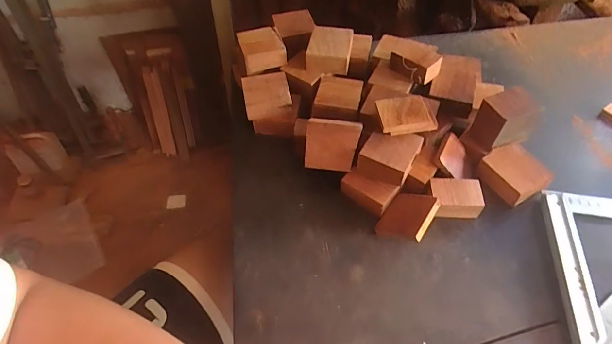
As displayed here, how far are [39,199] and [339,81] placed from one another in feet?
4.775

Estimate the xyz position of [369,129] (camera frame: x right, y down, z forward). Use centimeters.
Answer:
(7.5, -4.9, 45.5)

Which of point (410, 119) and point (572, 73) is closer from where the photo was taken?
point (410, 119)

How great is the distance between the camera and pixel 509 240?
1.385 ft

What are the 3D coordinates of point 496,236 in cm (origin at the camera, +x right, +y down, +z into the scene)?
(21.0, 7.2, 42.9)

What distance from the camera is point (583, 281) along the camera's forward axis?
0.382m

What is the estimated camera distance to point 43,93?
60.54 inches

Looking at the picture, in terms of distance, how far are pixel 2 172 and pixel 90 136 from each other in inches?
13.02

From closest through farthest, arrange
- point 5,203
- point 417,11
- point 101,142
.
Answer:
point 417,11, point 5,203, point 101,142

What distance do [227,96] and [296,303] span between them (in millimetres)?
1187

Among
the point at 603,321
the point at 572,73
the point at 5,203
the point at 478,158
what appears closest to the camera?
the point at 603,321

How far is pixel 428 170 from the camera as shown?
45.6cm

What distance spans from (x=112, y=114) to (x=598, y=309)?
5.505 feet

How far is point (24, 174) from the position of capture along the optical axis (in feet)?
4.748

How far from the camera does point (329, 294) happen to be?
39.7cm

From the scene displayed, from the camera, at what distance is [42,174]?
1.481 meters

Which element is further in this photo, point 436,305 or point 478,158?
point 478,158

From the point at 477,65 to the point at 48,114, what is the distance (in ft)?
5.494

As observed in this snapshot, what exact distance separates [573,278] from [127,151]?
1.644m

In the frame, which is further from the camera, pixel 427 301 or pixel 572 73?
pixel 572 73

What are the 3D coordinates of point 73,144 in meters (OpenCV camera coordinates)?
(-0.986, -0.118, 1.642)

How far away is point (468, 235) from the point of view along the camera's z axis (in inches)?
16.93

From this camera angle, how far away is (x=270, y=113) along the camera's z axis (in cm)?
50.7
